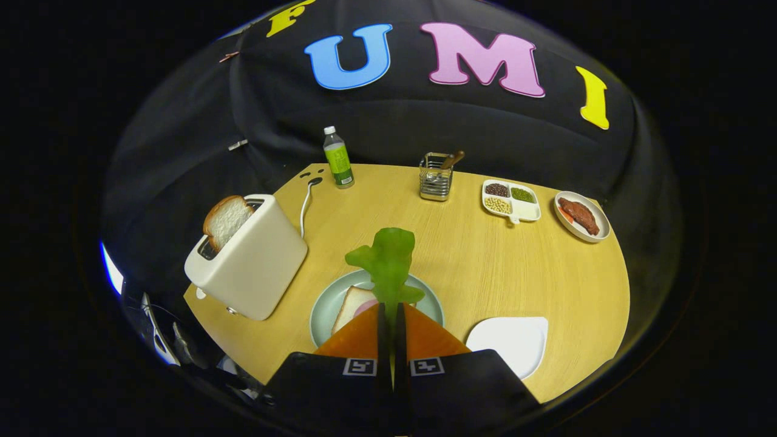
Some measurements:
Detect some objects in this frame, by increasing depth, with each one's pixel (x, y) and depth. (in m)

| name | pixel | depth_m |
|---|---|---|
| white plate | [521, 342] | 0.206 |
| white toaster | [251, 273] | 0.239 |
| light green plate | [325, 310] | 0.281 |
| bread slice | [356, 298] | 0.288 |
| white plate | [521, 210] | 0.414 |
| metal wire basket | [435, 182] | 0.472 |
| green bottle | [335, 152] | 0.504 |

